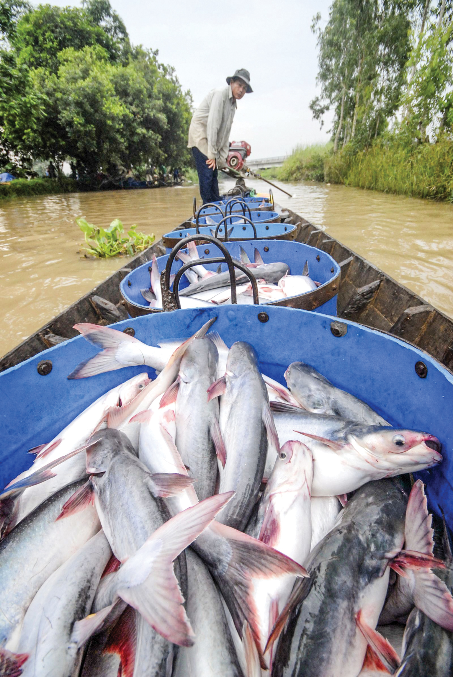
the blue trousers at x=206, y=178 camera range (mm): 4240
